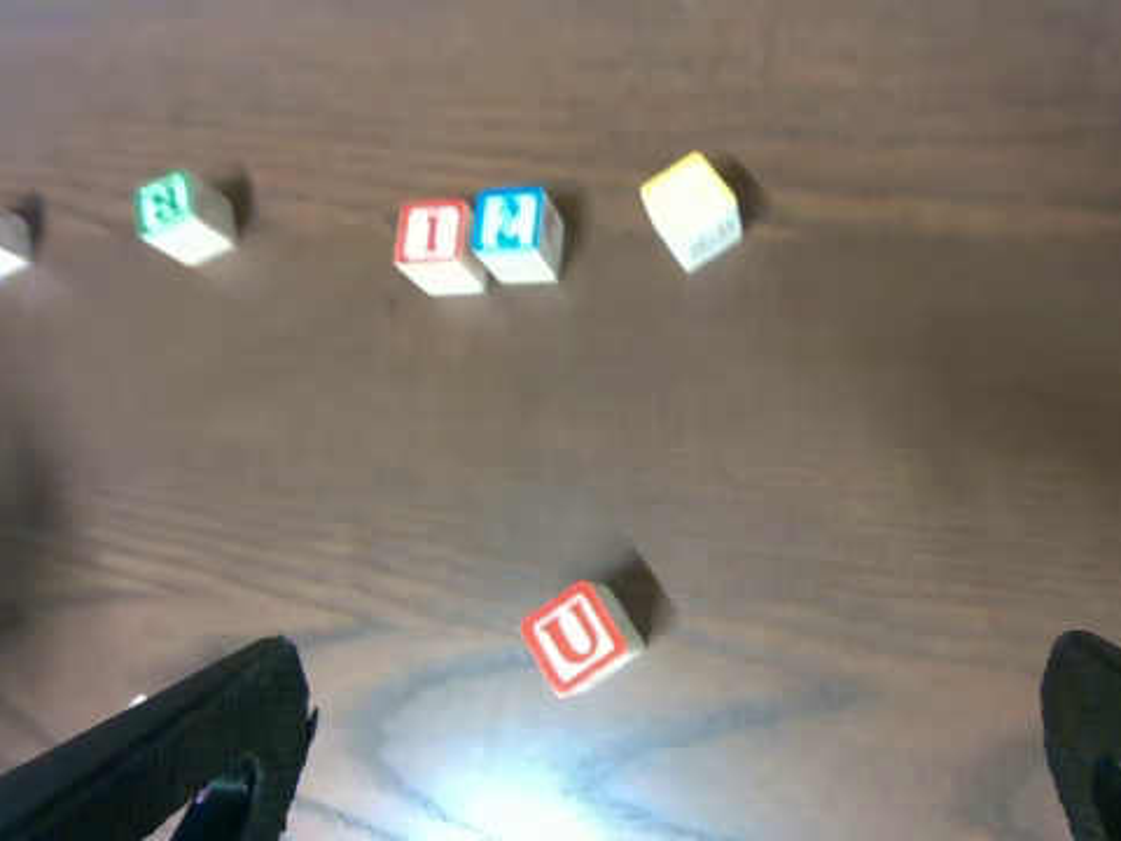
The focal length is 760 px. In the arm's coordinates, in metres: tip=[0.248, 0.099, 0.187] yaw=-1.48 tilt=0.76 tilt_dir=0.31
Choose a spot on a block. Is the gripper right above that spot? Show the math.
Block: at (585, 643)
Spot straight below the gripper: (772, 670)
Gap right in the image ≈ -0.062 m
Gap up in the image ≈ 0.009 m
Image right, in the arm's axes = (cos(yaw), sin(yaw)) = (cos(-1.48), sin(-1.48)) = (0.091, -0.996)
Image up, in the arm's axes = (-sin(yaw), cos(yaw)) = (0.996, 0.091)
Move = gap right × image right + gap up × image up = -0.062 × (0.091, -0.996) + 0.009 × (0.996, 0.091) = (0.003, 0.063) m
New position = tip + move = (0.248, 0.099) + (0.003, 0.063) = (0.251, 0.162) m
Length of the move = √(0.003² + 0.063²) = 0.063 m
Lined up (within 0.02 m)? 0.063 ≥ 0.02, so no
